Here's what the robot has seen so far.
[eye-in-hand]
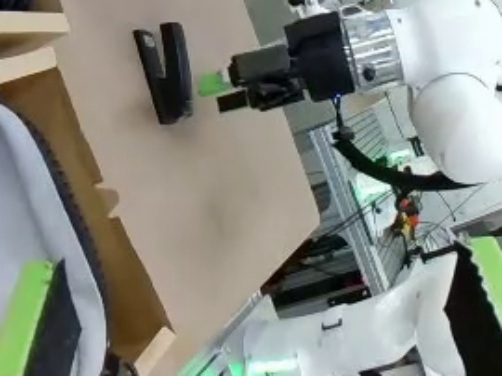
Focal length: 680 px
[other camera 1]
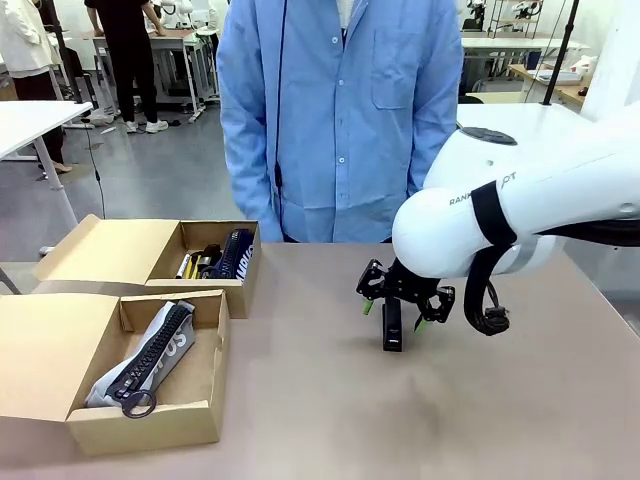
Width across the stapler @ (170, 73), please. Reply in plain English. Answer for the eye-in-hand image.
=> My estimate is 5.5 centimeters.
